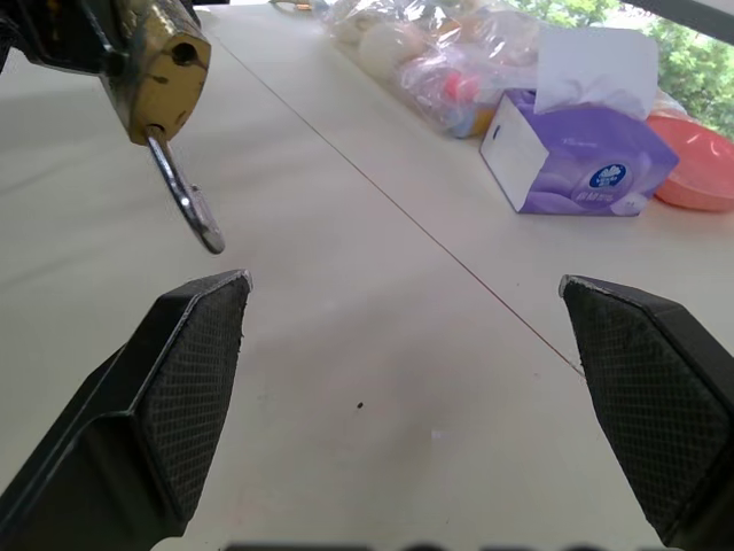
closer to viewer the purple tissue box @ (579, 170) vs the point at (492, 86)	purple tissue box @ (579, 170)
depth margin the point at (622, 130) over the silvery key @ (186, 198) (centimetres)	26.0
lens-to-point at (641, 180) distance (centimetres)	37.2
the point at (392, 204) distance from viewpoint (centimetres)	35.9
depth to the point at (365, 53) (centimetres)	50.8
